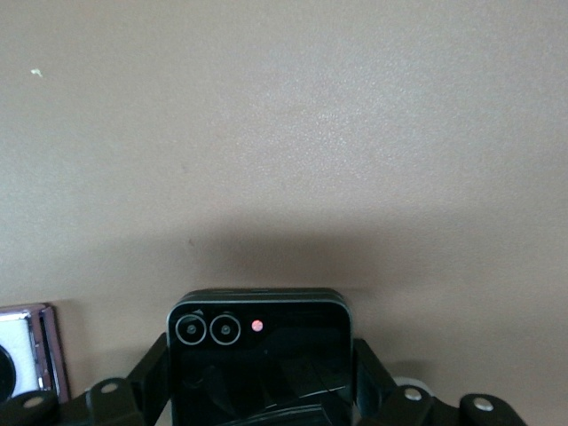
How far from the camera would you say the small black phone @ [260, 354] is?
13.1 cm
In this picture, how far from the camera is the lavender phone @ [21, 347]?
14.0 cm
If I'm looking through this camera, how far away is the spot at pixel [225, 365]?
13.2 cm
